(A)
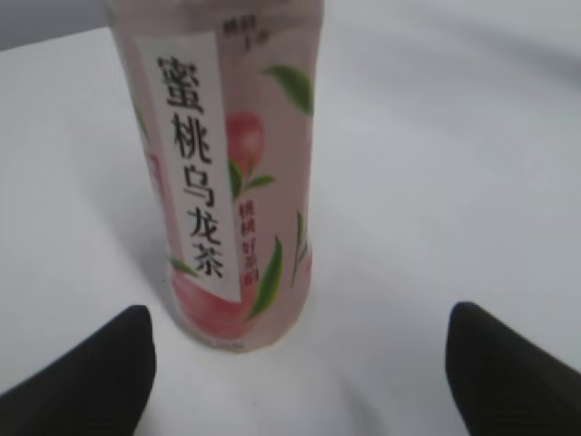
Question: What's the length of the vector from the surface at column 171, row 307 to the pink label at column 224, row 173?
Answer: 0.107 m.

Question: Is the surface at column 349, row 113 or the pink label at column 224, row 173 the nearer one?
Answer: The pink label at column 224, row 173.

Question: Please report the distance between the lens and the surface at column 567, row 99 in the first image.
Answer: 0.371 m.

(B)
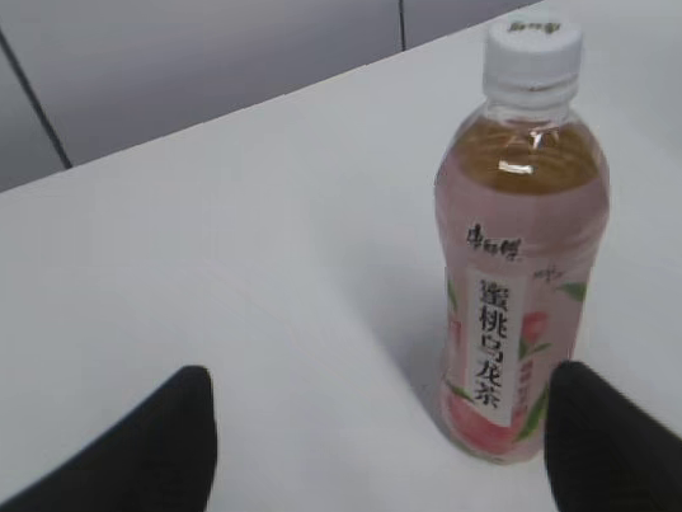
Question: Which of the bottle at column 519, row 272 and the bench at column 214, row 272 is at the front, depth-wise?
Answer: The bottle.

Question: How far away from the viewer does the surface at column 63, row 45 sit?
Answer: 0.572 m.

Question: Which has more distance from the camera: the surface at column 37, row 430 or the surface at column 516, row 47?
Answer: The surface at column 37, row 430.

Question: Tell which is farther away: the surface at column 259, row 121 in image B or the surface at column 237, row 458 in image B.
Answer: The surface at column 259, row 121 in image B.

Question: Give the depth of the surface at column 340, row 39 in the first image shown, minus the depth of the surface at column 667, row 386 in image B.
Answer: 0.118 m.

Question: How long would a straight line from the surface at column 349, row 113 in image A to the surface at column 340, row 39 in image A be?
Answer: 0.144 m.

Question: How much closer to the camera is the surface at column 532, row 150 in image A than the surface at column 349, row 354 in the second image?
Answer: 0.057 m.

